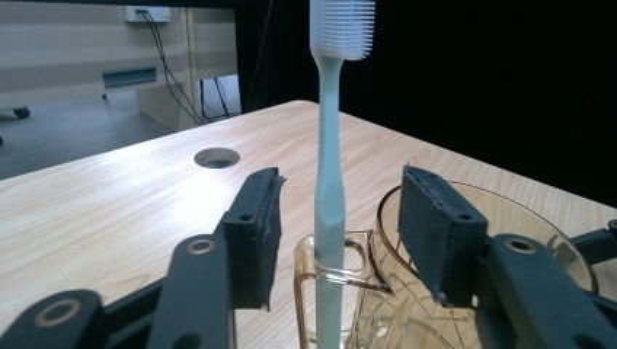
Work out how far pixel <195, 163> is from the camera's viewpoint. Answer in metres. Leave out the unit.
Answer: 0.336
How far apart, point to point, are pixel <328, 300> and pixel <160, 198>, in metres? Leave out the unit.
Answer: 0.215
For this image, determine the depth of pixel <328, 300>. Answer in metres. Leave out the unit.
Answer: 0.115
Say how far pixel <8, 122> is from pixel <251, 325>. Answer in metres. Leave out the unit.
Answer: 1.994
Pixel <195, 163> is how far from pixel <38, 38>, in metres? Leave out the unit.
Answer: 1.082
